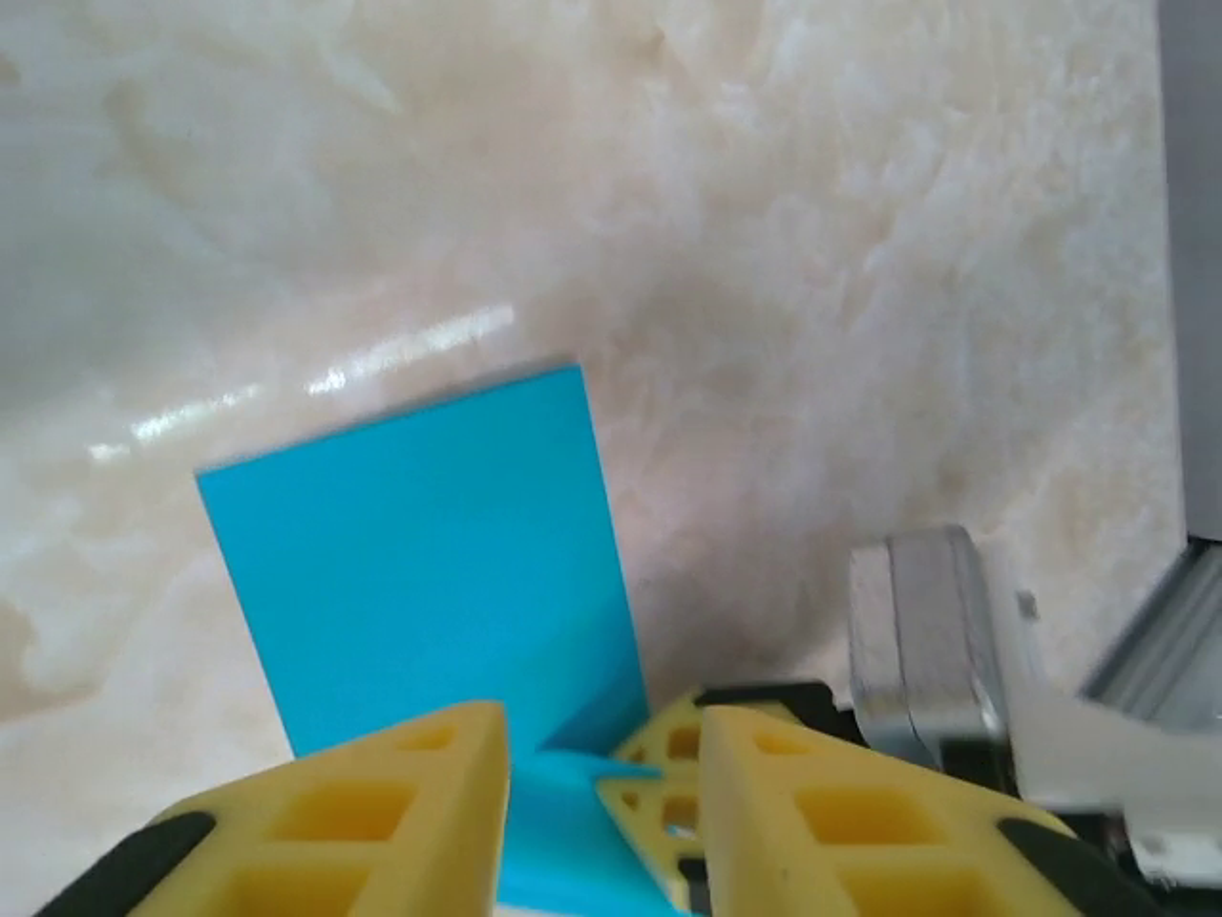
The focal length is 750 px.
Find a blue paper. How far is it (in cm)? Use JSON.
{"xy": [422, 558], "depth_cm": 18.0}
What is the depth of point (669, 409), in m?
0.22
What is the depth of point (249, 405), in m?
0.15
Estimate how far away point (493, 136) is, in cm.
18.1
